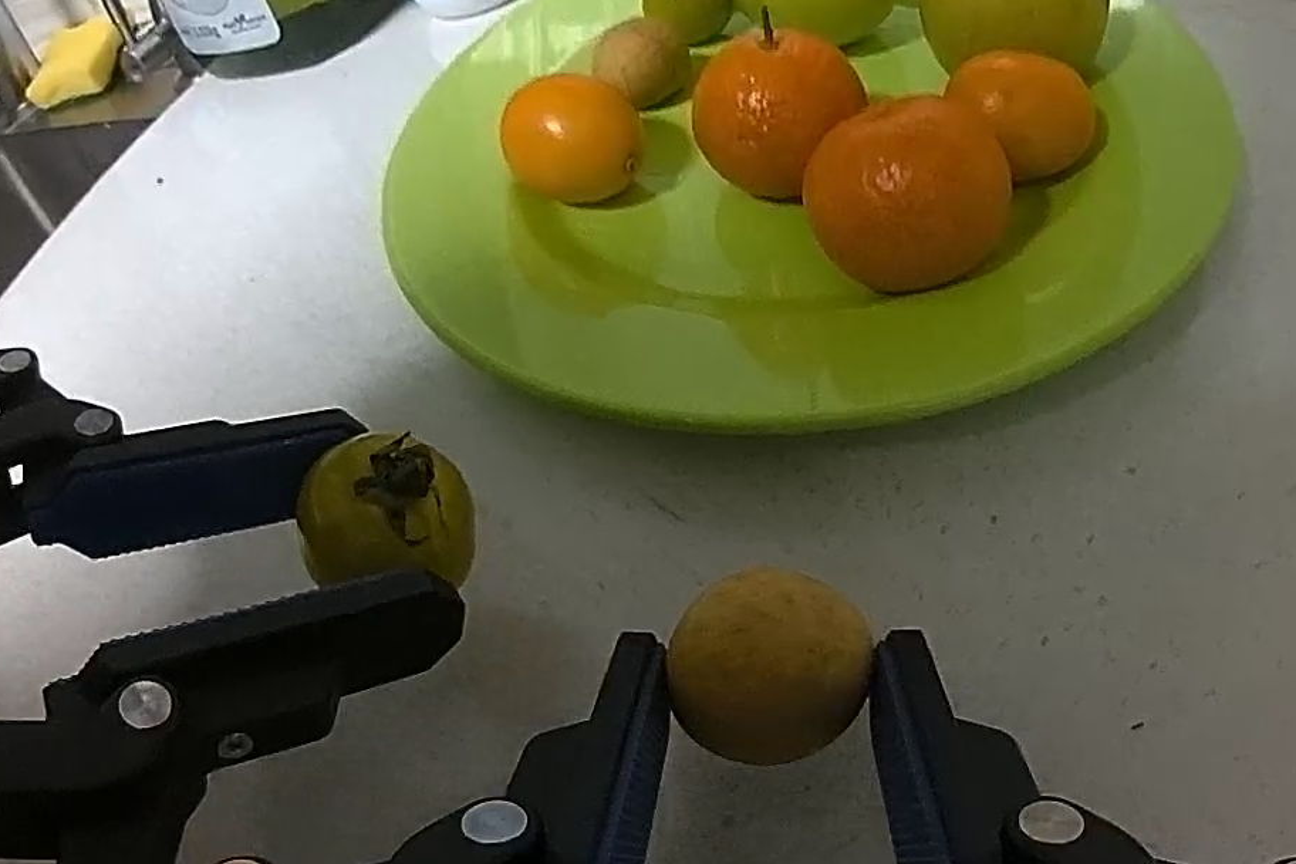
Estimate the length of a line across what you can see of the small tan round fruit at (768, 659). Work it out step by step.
Actual size ≈ 2.8 cm
Opposite edges: (745, 765), (789, 570)
Size in pixels = √((789 - 745)² + (765 - 570)²) = 200 px
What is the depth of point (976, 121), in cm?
16.5
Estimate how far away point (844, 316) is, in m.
0.173
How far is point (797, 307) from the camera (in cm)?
18.2
